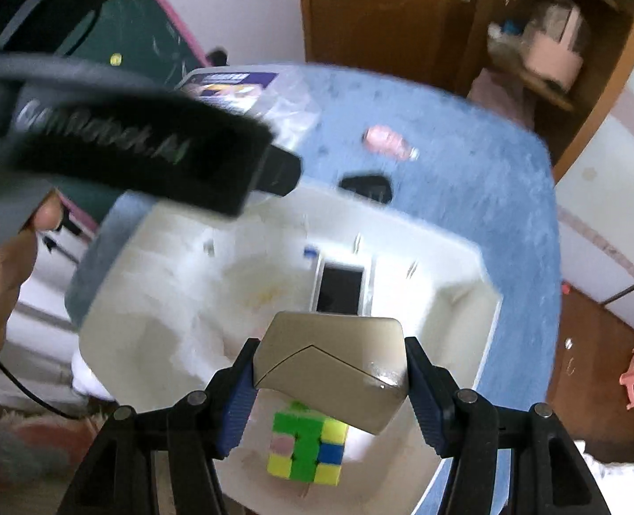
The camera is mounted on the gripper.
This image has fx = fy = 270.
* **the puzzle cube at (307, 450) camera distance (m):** 0.160
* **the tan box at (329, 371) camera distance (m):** 0.094
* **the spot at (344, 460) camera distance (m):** 0.196
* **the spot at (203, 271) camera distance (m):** 0.291
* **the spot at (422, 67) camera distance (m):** 1.042
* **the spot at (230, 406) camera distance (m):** 0.073
